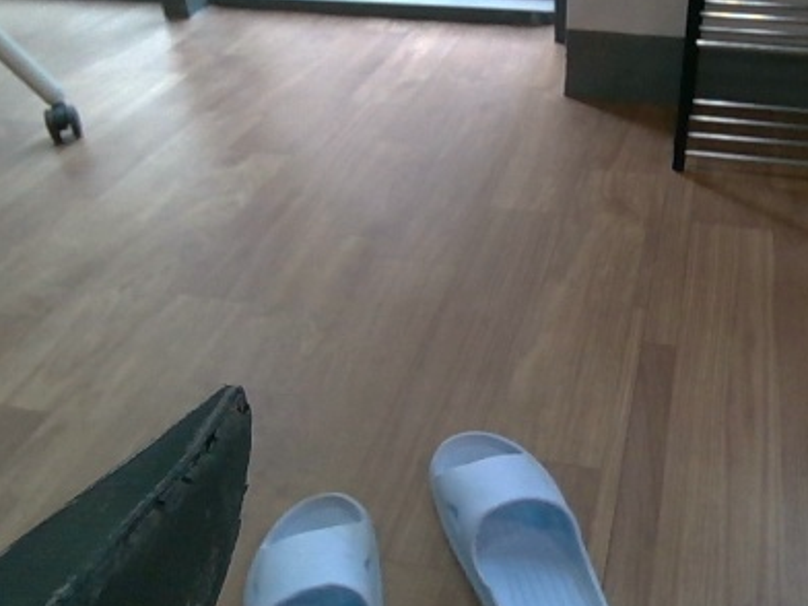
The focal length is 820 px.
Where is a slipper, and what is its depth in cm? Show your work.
Pixel: (508, 520)
Endpoints: (475, 591), (581, 540)
Span in the image = sqrt((581 - 475)^2 + (591 - 540)^2) = 118 px
Physical span: about 9.2 cm
Depth = focal length * physical span / span in the image = 820 * 9.2 / 118 = 63.9 cm
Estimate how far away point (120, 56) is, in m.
1.54
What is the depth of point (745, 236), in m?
1.05
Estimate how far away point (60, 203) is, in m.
1.10
